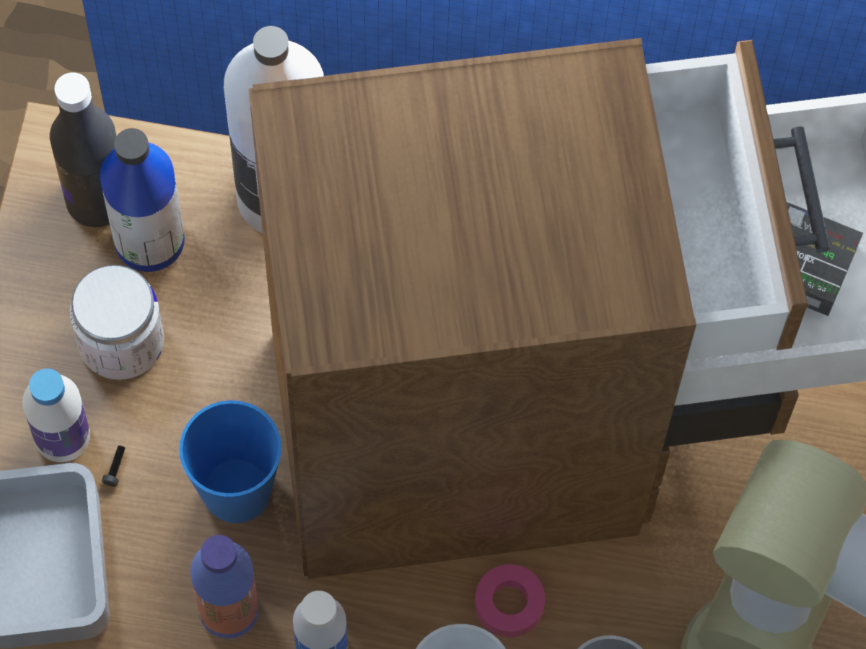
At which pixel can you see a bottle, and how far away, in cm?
(55, 416), 248.5 cm

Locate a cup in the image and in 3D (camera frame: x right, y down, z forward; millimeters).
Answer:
(232, 458), at (-184, 123, 2575)

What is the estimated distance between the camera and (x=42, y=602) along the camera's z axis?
8.282 feet

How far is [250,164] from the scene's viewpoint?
2.534m

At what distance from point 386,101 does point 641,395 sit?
308mm

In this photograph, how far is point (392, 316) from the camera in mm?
2090

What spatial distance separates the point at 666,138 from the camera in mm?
2257

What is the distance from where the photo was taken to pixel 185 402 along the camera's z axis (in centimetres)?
260.2

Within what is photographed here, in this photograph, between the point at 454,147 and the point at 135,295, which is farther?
the point at 135,295

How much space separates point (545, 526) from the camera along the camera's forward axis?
249.7 cm

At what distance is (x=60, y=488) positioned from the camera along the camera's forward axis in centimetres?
256.5

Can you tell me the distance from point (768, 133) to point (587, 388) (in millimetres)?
240

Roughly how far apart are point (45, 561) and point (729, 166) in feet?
2.415

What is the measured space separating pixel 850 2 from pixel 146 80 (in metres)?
0.831

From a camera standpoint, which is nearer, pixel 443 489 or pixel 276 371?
pixel 443 489

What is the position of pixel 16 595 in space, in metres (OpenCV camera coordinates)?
(-0.373, 0.243, 2.526)

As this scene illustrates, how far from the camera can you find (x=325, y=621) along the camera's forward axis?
7.854ft

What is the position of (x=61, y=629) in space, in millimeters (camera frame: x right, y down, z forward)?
(-327, 269, 2479)
